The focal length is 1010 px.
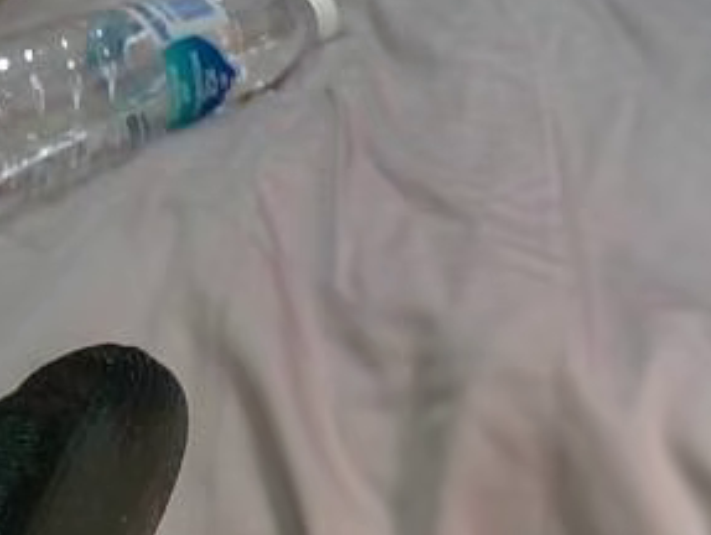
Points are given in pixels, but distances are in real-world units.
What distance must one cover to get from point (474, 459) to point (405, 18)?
28.7 cm

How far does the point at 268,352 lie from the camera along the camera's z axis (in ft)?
0.982

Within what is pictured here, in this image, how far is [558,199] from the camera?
0.344m

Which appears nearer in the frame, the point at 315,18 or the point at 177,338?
the point at 177,338

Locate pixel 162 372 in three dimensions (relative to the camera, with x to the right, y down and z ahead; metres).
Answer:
(-0.020, 0.011, 0.103)

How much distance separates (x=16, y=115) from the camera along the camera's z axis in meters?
0.403

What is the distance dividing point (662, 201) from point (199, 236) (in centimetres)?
15.7

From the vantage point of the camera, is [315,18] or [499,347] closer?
[499,347]

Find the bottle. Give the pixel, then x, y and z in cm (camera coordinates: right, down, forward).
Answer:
[110,80], at (-10.0, -7.6, 42.2)

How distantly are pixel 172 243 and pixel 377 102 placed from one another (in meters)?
0.117

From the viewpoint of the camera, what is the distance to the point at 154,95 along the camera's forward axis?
1.399 feet

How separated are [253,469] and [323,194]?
116 millimetres

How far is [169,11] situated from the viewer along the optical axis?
0.438m

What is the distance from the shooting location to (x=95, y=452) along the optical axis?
78mm

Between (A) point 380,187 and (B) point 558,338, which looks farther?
(A) point 380,187

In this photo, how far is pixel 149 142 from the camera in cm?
40.6

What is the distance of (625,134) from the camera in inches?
15.03

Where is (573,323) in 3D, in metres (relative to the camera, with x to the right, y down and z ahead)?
(0.062, 0.016, 0.287)
